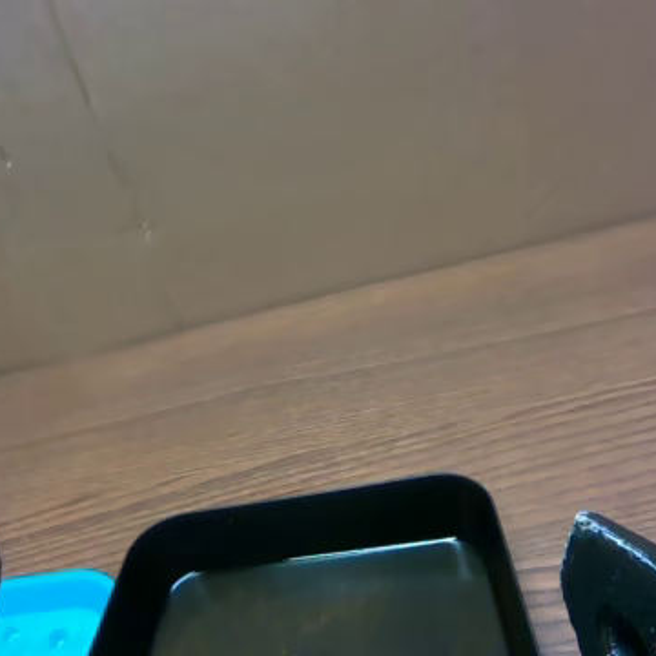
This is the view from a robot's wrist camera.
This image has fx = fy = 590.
How far does the hand have to reach forward to get level with the black tray seen at (x=319, y=520) in centimeters? Leave out the unit.
16.9
Relative to the TCP, is the black tray seen at (x=319, y=520) off to the right?
yes
